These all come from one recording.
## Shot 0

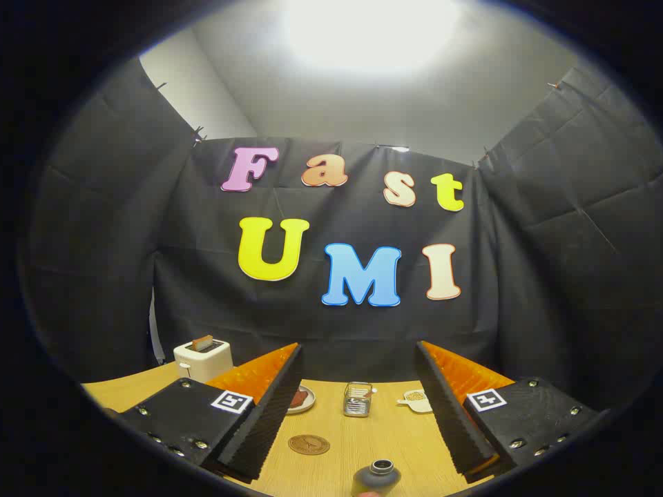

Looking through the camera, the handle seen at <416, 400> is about 48.5 centimeters away.
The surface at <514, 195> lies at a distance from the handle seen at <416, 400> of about 104.0 centimeters.
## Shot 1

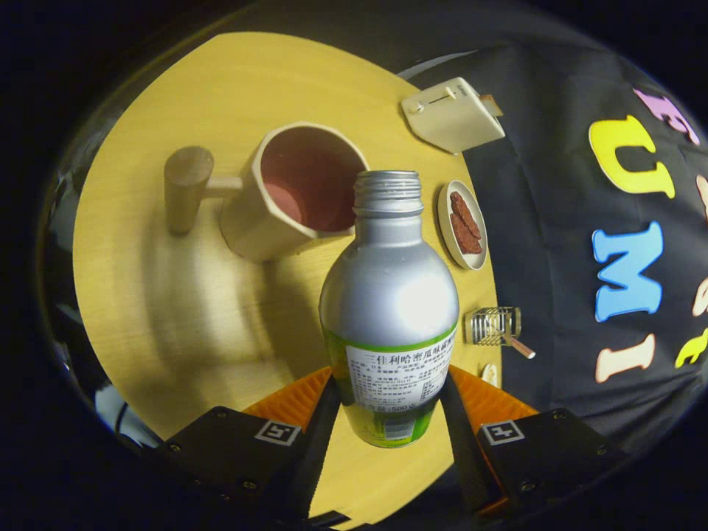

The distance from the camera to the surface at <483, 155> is 63.2 centimeters.
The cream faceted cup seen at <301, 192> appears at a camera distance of 22.3 centimeters.
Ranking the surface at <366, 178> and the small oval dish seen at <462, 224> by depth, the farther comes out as the small oval dish seen at <462, 224>.
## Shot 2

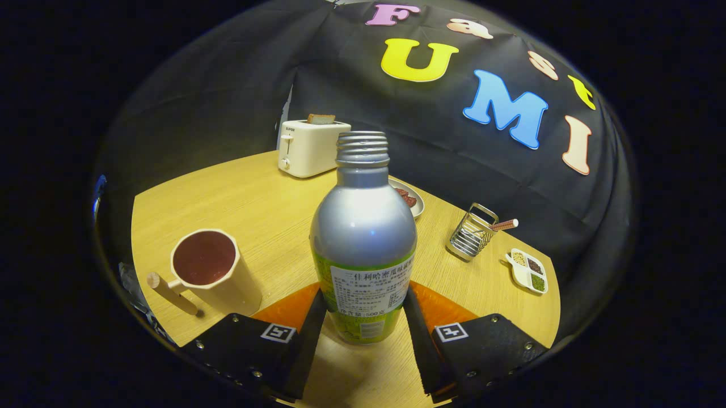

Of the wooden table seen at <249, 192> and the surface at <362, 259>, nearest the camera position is the surface at <362, 259>.
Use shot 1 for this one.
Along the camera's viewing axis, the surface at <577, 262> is 47.7 centimeters out.
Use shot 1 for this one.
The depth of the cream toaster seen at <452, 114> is 36.4 centimeters.
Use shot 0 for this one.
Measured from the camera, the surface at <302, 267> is 92.2 centimeters away.
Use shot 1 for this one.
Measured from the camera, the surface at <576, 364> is 47.1 centimeters away.
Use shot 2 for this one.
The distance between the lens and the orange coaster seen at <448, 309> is 9.4 centimeters.
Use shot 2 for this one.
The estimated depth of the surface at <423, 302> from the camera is 10.5 centimeters.
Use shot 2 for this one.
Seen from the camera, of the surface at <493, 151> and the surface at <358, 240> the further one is the surface at <493, 151>.
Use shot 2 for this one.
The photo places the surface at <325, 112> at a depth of 77.2 centimeters.
